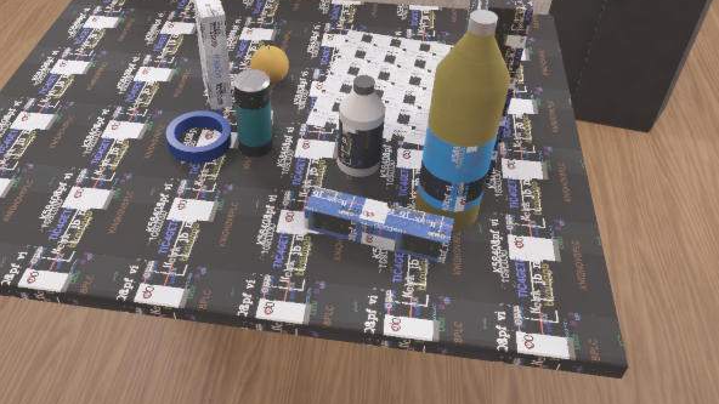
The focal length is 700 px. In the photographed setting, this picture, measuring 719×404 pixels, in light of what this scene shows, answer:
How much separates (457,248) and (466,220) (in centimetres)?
4.2

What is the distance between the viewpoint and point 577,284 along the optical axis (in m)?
0.93

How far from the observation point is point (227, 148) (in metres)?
1.07

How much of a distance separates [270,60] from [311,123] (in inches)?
5.29

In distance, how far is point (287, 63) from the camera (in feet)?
3.87

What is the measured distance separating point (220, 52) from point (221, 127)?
0.12 m

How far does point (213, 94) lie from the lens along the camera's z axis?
44.13 inches

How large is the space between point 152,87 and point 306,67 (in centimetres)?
27.6

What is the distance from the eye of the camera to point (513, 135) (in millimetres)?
1134

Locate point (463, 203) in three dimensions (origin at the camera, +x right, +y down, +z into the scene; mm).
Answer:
(136, 1, 943)

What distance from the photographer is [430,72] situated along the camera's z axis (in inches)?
49.05

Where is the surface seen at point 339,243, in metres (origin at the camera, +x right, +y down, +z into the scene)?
(-0.028, 0.056, 0.954)

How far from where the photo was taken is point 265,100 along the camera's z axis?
99.2 cm

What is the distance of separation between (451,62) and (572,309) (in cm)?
34.3

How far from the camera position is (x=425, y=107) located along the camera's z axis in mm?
1174

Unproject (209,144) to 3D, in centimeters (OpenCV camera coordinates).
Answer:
(-22.8, -8.7, 104.4)

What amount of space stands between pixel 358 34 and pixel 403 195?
436 mm

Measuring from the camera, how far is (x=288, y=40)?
1299 millimetres
